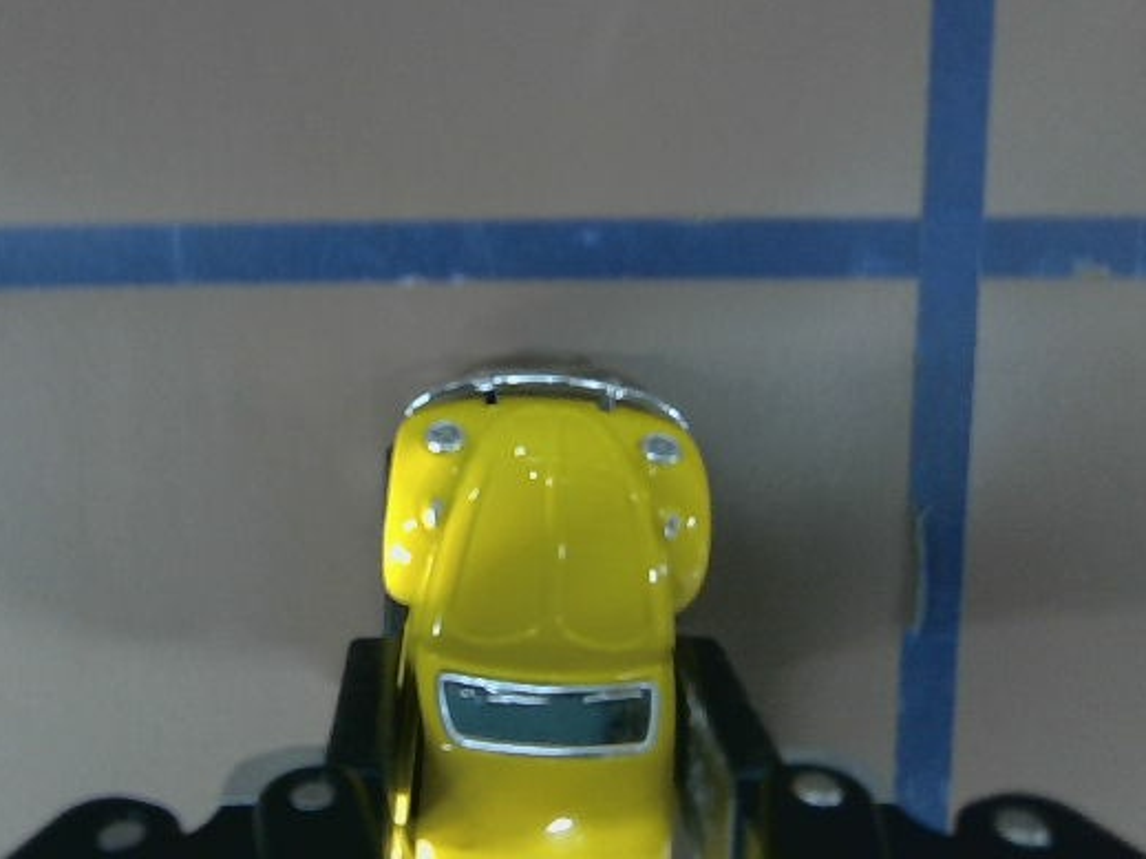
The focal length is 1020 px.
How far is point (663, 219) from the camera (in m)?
0.166
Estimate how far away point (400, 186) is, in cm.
16.4
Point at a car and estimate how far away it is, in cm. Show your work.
Position in the image: (546, 526)
Endpoints: (407, 613), (676, 613)
Size in pixels = 676 - 407 = 269 px
Physical size ≈ 3.7 cm
Distance = focal length · physical size / size in pixels = 1020 · 3.7 / 269 = 14.0 cm
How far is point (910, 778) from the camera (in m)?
0.181
